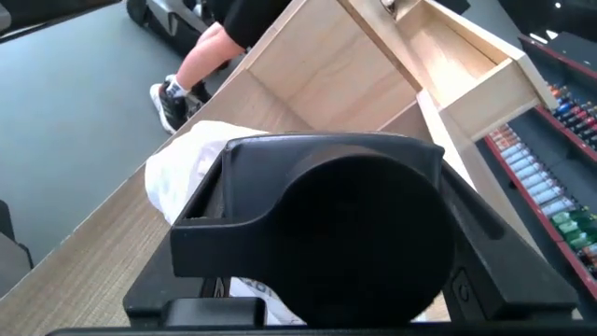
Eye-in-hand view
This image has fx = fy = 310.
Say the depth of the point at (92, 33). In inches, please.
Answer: Approximately 56.9 in.
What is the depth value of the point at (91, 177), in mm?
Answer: 1077 mm or so.
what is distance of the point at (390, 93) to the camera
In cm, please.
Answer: About 70.3 cm from the camera.
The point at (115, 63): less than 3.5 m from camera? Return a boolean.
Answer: true
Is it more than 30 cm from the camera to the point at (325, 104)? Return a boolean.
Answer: true
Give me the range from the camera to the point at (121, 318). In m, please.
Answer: 0.280 m or so.
